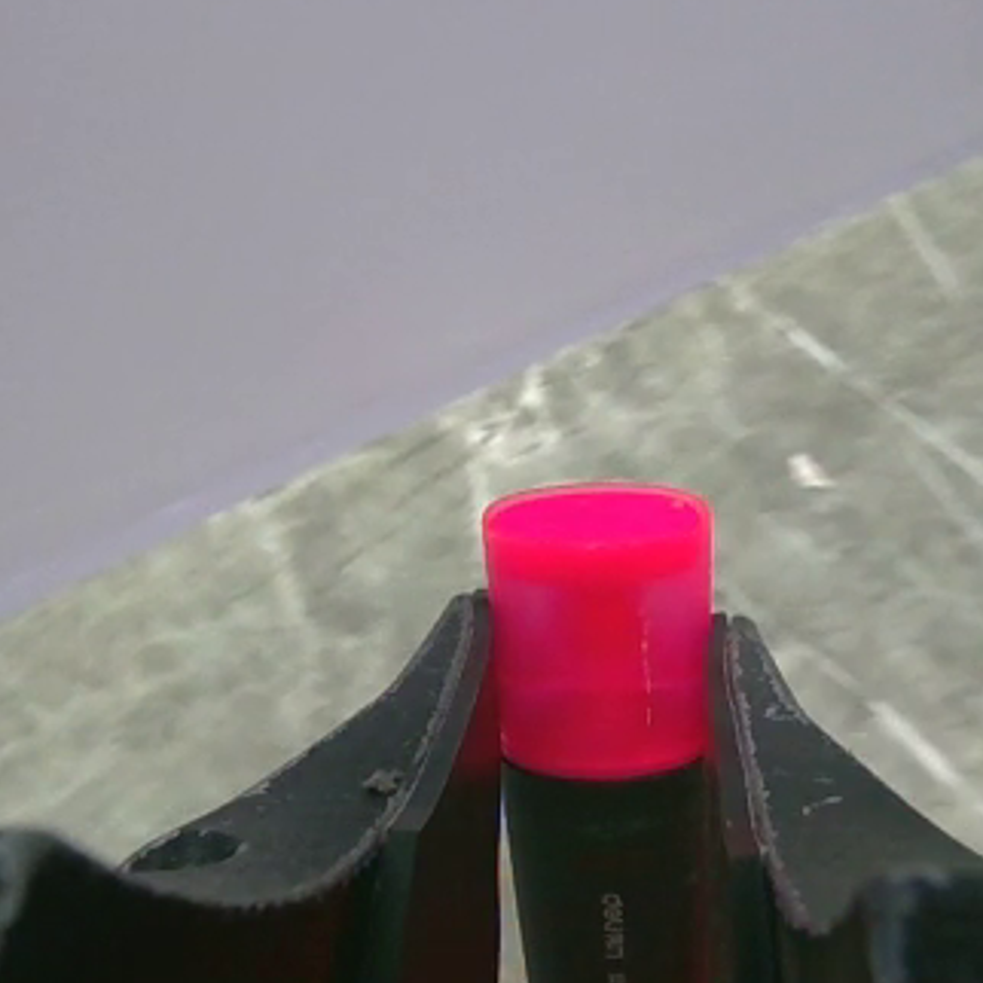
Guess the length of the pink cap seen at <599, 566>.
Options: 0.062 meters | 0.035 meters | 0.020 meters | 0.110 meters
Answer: 0.035 meters
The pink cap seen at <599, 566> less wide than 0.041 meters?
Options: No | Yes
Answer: Yes
